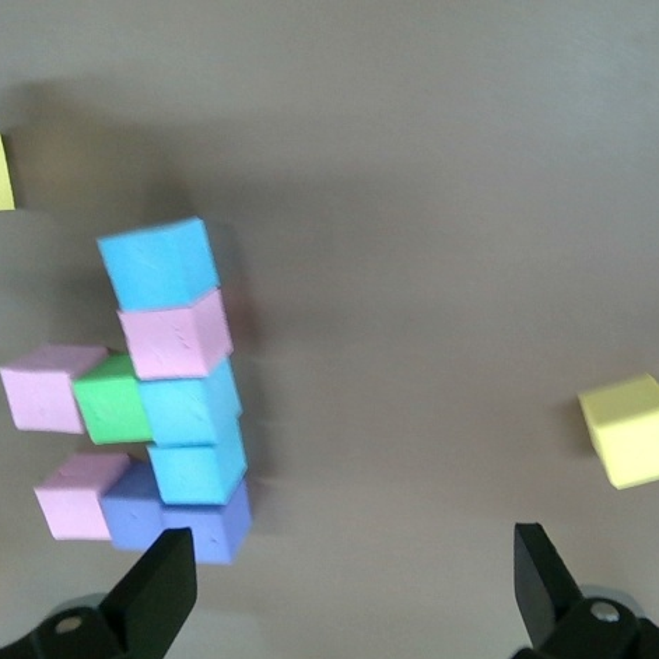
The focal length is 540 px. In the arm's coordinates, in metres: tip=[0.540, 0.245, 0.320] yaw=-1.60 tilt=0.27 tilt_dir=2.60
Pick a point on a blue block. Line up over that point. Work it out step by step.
Blue block: at (158, 266)
Where the gripper would land: (424, 278)
Error right in the picture ≈ -0.204 m
Error up in the picture ≈ 0.022 m
Picture right, in the arm's axes = (cos(yaw), sin(yaw)) = (cos(-1.60), sin(-1.60)) = (-0.029, -1.000)
Picture up, in the arm's axes = (-sin(yaw), cos(yaw)) = (1.000, -0.029)
Move = error right · picture right + error up · picture up = -0.204 · (-0.029, -1.000) + 0.022 · (1.000, -0.029) = (0.028, 0.203) m
Target = tip + move = (0.540, 0.245) + (0.028, 0.203) = (0.568, 0.448) m
Length of the move = √(0.028² + 0.203²) = 0.205 m
Already lined up (within 0.02 m)? 0.205 ≥ 0.02, so no
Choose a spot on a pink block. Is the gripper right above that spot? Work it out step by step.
Pink block: at (38, 378)
Where the gripper would land: (424, 278)
Error right in the picture ≈ -0.338 m
Error up in the picture ≈ -0.081 m
Picture right, in the arm's axes = (cos(yaw), sin(yaw)) = (cos(-1.60), sin(-1.60)) = (-0.029, -1.000)
Picture up, in the arm's axes = (-sin(yaw), cos(yaw)) = (1.000, -0.029)
Move = error right · picture right + error up · picture up = -0.338 · (-0.029, -1.000) + (-0.081) · (1.000, -0.029) = (-0.071, 0.340) m
Target = tip + move = (0.540, 0.245) + (-0.071, 0.340) = (0.469, 0.585) m
Length of the move = √((-0.071)² + 0.340²) = 0.347 m
Lined up (within 0.02 m)? 0.347 ≥ 0.02, so no
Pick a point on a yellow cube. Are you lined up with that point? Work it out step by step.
Yellow cube: at (634, 423)
Where the gripper would land: (424, 278)
Error right in the picture ≈ 0.169 m
Error up in the picture ≈ -0.099 m
Picture right, in the arm's axes = (cos(yaw), sin(yaw)) = (cos(-1.60), sin(-1.60)) = (-0.029, -1.000)
Picture up, in the arm's axes = (-sin(yaw), cos(yaw)) = (1.000, -0.029)
Move = error right · picture right + error up · picture up = 0.169 · (-0.029, -1.000) + (-0.099) · (1.000, -0.029) = (-0.104, -0.166) m
Target = tip + move = (0.540, 0.245) + (-0.104, -0.166) = (0.436, 0.079) m
Length of the move = √((-0.104)² + (-0.166)²) = 0.196 m
Lined up (within 0.02 m)? 0.196 ≥ 0.02, so no
